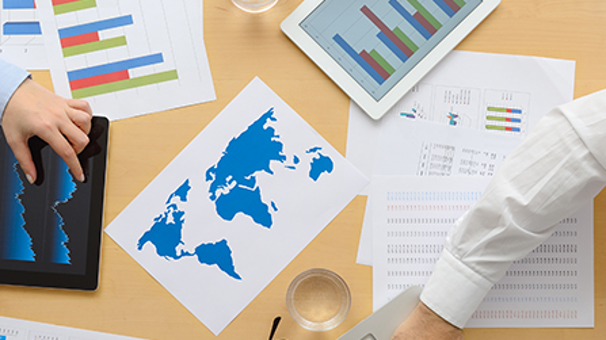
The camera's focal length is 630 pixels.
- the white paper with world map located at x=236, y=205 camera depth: 851 millimeters
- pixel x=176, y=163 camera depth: 856 millimeters
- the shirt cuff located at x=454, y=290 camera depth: 801 millimeters
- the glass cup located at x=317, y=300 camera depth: 860 millimeters
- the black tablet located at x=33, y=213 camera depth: 839 millimeters
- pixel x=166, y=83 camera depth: 860 millimeters
